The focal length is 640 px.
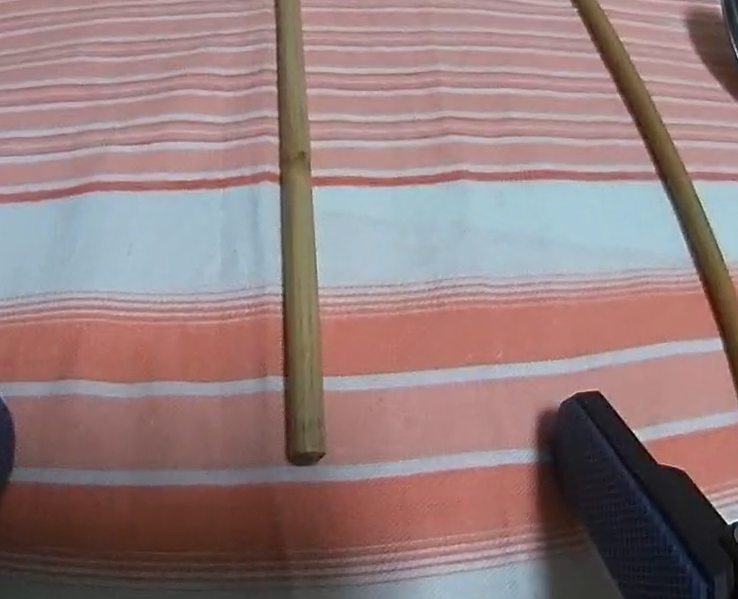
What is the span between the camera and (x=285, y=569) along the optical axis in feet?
0.327

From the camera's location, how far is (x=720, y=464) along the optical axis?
0.115 meters

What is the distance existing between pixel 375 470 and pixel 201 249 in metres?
0.055

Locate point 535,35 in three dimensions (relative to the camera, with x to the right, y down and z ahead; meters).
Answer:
(0.050, -0.073, 0.169)

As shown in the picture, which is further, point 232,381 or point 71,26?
point 71,26

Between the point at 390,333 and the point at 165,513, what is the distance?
0.052 m

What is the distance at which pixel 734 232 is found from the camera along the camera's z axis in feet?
0.471

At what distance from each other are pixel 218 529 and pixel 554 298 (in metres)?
0.078

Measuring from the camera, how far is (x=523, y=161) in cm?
14.6

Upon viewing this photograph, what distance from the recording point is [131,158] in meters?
0.134

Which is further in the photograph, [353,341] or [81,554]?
[353,341]

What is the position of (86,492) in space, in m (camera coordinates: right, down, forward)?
(-0.047, 0.035, 0.101)

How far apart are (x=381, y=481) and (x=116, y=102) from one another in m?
0.106

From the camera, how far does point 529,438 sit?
115 mm

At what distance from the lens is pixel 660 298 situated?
132 millimetres

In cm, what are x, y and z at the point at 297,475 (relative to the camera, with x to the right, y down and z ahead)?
(-1.2, 3.0, 10.7)

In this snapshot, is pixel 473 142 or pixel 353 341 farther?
pixel 473 142

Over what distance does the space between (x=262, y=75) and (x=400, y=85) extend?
34 mm

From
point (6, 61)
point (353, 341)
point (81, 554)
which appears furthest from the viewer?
point (6, 61)

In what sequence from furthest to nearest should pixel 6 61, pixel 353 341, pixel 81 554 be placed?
1. pixel 6 61
2. pixel 353 341
3. pixel 81 554

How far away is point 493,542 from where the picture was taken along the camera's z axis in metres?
0.105

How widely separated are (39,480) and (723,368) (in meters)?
0.138

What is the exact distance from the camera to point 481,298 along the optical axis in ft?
0.419
